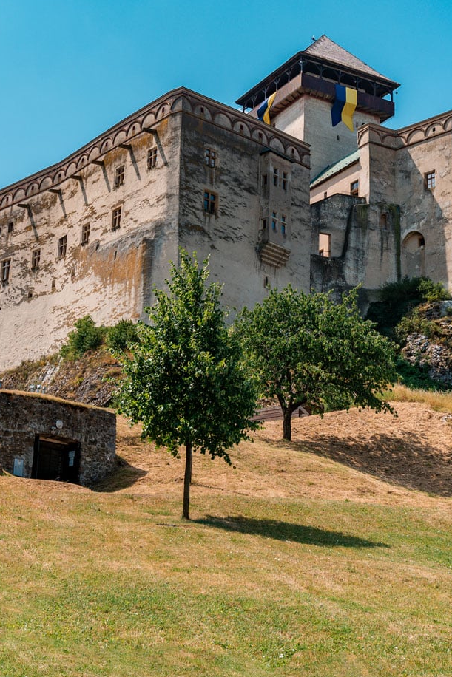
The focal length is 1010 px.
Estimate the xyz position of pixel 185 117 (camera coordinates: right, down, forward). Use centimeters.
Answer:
(-208, -1121, 5058)

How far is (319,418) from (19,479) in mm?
16721

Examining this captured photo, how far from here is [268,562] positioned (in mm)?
22095

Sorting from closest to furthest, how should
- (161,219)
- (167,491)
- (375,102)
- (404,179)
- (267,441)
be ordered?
(167,491), (267,441), (161,219), (404,179), (375,102)

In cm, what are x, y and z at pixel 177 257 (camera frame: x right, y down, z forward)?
(-232, -385, 4783)

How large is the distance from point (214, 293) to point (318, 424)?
12.8m

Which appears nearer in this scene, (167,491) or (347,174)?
(167,491)

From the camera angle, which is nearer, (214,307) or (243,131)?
(214,307)

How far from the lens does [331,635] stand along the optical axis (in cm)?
1748

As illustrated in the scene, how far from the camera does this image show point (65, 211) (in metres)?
57.3

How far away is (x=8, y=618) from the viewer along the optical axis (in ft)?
56.4

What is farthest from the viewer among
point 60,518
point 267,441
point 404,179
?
point 404,179

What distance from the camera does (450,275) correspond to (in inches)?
2261

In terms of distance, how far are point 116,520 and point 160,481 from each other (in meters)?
6.01

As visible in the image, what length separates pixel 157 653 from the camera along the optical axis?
1623 cm

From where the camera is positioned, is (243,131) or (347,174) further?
(347,174)

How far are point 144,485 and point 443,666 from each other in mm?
15619

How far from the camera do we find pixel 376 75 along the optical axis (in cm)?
7431

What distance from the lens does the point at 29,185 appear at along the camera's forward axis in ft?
200

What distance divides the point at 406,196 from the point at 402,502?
32.5 meters

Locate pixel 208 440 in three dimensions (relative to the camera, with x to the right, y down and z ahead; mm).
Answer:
(-455, 2753, 27622)

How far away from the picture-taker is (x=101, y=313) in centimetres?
5123

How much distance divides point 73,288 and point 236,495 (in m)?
26.7
